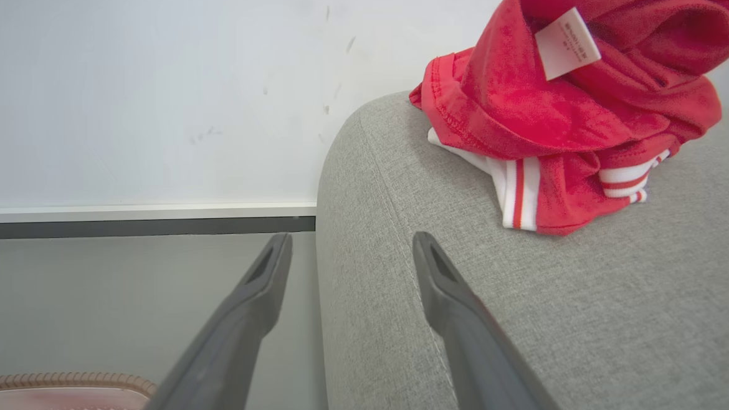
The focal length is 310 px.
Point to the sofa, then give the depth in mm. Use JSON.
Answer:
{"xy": [586, 328], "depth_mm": 106}

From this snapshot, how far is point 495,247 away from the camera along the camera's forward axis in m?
0.14

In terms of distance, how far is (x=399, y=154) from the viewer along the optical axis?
0.22 meters

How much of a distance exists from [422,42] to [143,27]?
1.173 ft

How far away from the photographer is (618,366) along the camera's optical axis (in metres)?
0.10

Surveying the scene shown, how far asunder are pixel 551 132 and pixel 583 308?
3.20 inches

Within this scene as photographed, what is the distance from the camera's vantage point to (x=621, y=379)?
92mm

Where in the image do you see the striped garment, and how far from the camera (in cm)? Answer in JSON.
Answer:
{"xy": [524, 109], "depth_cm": 15.0}

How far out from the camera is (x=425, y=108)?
0.21 metres

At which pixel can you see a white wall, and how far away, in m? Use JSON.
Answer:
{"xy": [150, 79], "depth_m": 0.414}

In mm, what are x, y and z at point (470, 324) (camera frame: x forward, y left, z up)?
(69, -25, -28)

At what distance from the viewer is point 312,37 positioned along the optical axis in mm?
418

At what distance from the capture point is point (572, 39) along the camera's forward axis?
142 millimetres

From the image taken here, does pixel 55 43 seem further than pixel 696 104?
Yes

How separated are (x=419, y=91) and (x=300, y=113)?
24.5 centimetres

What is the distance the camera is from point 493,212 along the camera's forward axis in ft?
0.52

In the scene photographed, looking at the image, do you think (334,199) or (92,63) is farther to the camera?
(92,63)

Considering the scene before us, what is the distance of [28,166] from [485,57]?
652 millimetres

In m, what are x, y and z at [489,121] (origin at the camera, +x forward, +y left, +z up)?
(0.149, -0.060, 0.040)

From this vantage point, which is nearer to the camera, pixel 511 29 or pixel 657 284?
pixel 657 284
